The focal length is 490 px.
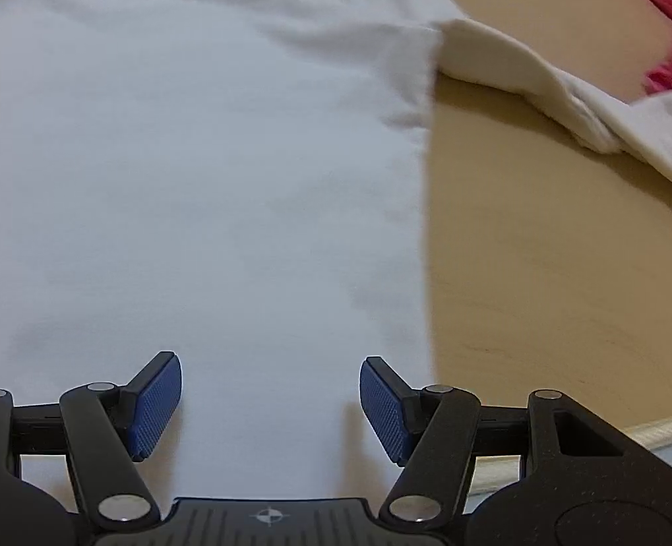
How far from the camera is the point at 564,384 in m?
0.237

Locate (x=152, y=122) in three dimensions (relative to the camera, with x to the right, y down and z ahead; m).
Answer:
(-0.088, -0.073, 0.219)

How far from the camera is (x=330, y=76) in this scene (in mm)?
261

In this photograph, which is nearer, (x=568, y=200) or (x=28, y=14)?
(x=28, y=14)

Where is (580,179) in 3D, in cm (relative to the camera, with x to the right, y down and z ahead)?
(17.9, -6.5, 32.0)

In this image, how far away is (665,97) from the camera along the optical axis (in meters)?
0.355

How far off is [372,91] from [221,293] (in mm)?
146

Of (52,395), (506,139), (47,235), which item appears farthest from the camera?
(506,139)

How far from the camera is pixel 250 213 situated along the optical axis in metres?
0.210

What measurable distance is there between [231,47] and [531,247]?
0.208 metres

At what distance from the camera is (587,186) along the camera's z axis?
12.55 inches

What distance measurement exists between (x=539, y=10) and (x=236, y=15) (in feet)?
1.208

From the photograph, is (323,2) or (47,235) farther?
(323,2)

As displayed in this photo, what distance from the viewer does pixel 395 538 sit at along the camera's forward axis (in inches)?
2.14

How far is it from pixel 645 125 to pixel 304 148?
30.3cm

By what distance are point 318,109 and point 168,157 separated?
0.084m

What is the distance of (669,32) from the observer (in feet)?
1.944

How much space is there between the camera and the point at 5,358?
0.143 metres

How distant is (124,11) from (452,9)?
0.229 m

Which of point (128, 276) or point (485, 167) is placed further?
point (485, 167)

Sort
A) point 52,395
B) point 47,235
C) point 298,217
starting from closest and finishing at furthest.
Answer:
point 52,395
point 47,235
point 298,217

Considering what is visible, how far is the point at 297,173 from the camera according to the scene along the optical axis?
22.5cm

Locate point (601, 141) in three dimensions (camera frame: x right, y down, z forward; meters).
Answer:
(0.205, -0.096, 0.327)
